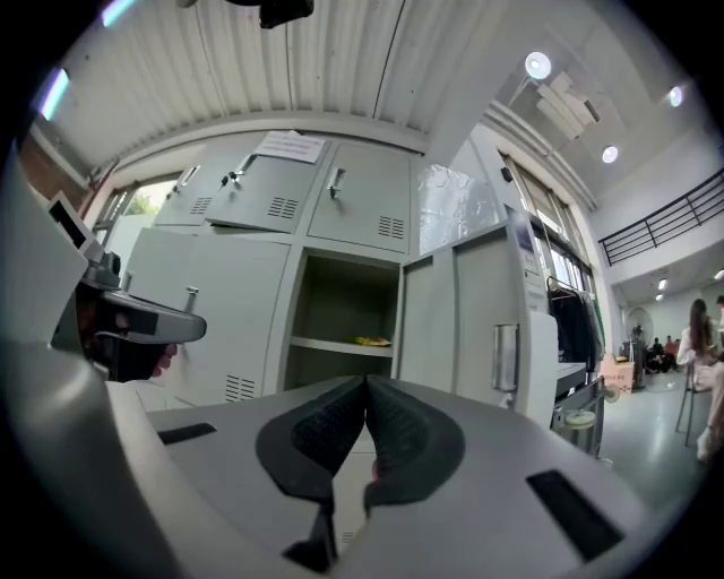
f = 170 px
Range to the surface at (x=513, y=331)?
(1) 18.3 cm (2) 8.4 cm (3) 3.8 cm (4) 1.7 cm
(1)
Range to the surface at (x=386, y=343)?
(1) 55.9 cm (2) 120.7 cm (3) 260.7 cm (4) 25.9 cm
(1)
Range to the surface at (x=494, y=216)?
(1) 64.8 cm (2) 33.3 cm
(1)
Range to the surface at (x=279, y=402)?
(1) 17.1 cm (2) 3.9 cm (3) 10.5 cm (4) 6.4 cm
(4)
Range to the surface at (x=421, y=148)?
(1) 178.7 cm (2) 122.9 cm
(2)
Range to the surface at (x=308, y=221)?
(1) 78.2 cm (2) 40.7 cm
(2)
